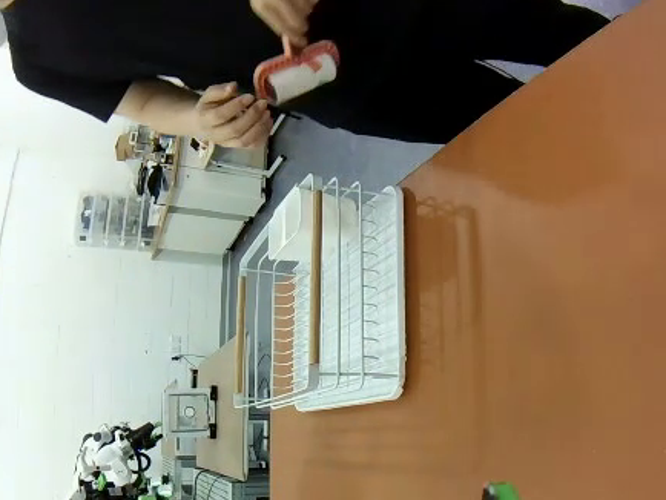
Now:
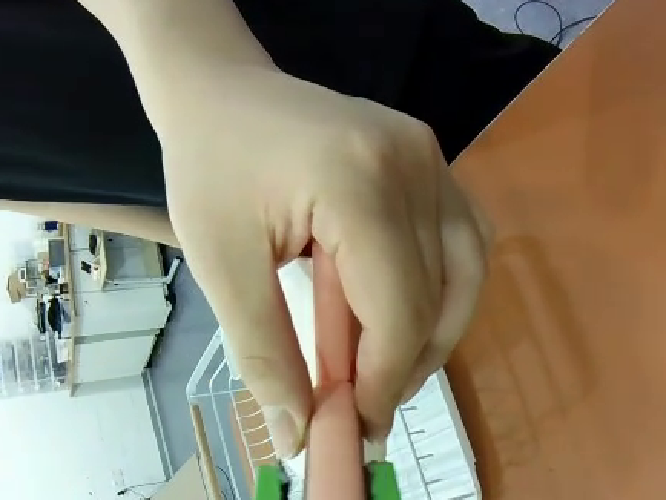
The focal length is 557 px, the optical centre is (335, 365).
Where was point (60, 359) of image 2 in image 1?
[150, 223]
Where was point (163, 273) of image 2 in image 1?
[265, 167]
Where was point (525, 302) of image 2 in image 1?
[459, 252]
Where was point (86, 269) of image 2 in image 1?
[195, 146]
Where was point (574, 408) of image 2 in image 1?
[467, 330]
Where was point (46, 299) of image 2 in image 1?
[151, 165]
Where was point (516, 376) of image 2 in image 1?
[442, 301]
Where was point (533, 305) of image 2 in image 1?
[462, 255]
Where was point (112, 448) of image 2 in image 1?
[177, 315]
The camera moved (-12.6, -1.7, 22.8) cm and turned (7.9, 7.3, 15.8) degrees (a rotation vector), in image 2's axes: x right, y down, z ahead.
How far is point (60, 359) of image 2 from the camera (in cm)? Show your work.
Match in image 1: (150, 223)
Lens distortion: too large to triangulate
Depth by eye ≈ 532.8 cm
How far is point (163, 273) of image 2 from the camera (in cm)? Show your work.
Match in image 1: (265, 167)
Lens distortion: too large to triangulate
Depth by eye ≈ 464.6 cm
